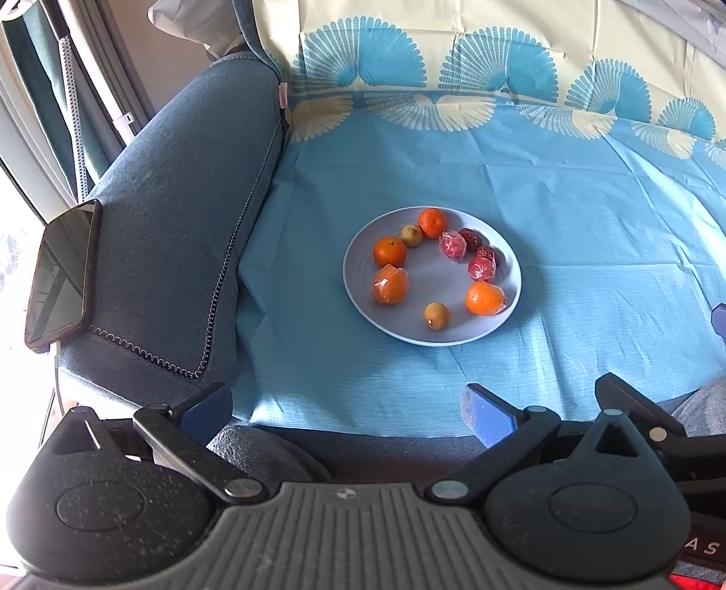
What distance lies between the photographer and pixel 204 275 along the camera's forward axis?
1.098 feet

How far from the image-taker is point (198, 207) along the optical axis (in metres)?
0.35

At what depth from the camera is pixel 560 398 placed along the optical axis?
0.29 metres

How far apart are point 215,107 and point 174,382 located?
400mm

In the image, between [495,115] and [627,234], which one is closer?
[627,234]

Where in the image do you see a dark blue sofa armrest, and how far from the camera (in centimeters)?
(170, 231), 30.5 centimeters

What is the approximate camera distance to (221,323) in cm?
33.8

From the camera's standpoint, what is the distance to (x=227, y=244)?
15.41 inches

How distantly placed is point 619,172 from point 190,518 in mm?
719

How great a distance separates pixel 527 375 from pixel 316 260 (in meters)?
0.27

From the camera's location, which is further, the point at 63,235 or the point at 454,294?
the point at 454,294

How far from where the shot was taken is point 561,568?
3.5 cm

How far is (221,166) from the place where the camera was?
0.40m

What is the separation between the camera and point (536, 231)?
1.406ft

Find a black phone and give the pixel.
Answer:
(62, 273)

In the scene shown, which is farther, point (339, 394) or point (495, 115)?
point (495, 115)

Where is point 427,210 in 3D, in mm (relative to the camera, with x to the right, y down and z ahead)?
(79, -102, 414)

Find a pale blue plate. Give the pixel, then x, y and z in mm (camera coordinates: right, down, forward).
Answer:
(359, 288), at (-4, -7, 370)

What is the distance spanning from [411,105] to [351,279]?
0.46m

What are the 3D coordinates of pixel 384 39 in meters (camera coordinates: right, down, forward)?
(0.047, -0.490, 0.544)
